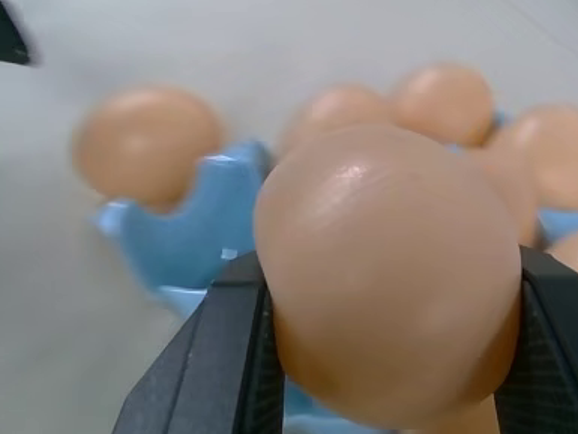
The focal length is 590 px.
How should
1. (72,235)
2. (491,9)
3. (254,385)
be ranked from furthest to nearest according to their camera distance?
(491,9)
(72,235)
(254,385)

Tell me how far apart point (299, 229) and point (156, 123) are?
0.481ft

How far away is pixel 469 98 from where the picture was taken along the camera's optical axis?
0.735 ft

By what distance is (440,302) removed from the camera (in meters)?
0.071

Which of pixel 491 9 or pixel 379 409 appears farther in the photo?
pixel 491 9

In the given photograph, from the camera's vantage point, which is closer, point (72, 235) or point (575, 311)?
point (575, 311)

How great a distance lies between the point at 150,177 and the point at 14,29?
67 millimetres

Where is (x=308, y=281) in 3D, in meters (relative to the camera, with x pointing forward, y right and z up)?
(0.074, 0.003, -0.008)

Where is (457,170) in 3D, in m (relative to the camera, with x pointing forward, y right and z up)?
(0.080, 0.023, 0.006)

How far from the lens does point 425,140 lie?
0.280 feet

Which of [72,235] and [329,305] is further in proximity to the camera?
[72,235]

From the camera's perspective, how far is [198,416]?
62 mm

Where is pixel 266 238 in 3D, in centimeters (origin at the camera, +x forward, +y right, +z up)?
(8.1, -0.3, -0.3)

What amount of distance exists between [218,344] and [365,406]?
21 mm

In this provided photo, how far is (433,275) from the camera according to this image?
0.071 metres

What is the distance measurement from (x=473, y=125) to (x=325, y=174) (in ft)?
0.537

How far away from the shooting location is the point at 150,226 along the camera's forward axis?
18.2cm

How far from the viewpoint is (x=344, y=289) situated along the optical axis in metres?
0.072

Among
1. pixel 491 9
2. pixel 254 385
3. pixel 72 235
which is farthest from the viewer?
pixel 491 9

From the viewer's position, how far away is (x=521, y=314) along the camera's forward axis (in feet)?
0.248

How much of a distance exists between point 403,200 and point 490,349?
0.073ft

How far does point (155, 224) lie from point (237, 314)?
11.4 cm

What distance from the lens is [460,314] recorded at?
71mm
